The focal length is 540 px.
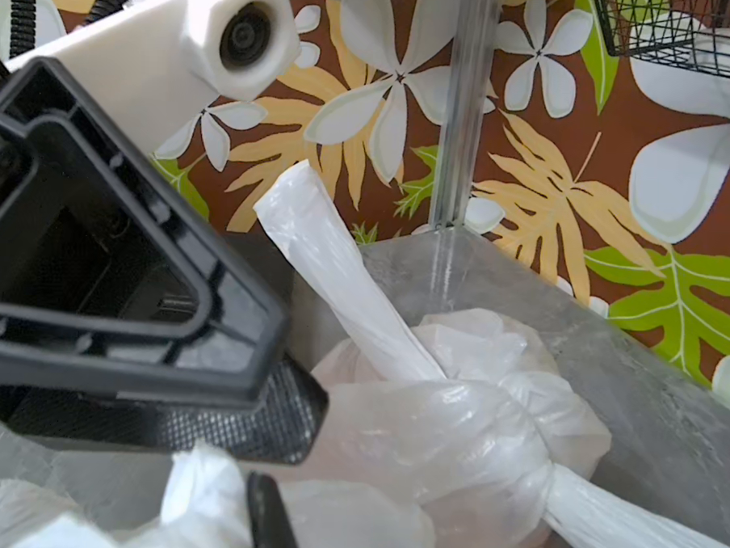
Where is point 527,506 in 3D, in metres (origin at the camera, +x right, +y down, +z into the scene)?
(0.066, 0.092, 0.276)

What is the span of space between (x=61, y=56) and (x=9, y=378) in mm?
86

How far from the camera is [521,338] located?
326 mm

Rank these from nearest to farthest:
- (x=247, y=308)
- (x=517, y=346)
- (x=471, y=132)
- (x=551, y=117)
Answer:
(x=247, y=308), (x=517, y=346), (x=551, y=117), (x=471, y=132)

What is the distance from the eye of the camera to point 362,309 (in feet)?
1.05

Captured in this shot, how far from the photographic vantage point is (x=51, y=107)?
10.5 cm

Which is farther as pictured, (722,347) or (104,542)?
(722,347)

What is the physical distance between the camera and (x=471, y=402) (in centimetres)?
28.0

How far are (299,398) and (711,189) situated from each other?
56.4 centimetres

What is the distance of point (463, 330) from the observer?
359 mm

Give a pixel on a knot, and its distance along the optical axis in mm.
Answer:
(518, 427), 285 mm

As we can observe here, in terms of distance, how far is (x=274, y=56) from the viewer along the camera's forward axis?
0.535 feet

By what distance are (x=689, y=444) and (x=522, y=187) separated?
32.6 centimetres

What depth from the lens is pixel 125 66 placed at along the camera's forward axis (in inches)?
5.53

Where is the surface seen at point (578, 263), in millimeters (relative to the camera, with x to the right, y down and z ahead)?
(237, -18, 712)

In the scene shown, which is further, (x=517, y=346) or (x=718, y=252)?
(x=718, y=252)

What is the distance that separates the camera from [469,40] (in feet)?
2.39

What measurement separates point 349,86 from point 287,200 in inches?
16.29
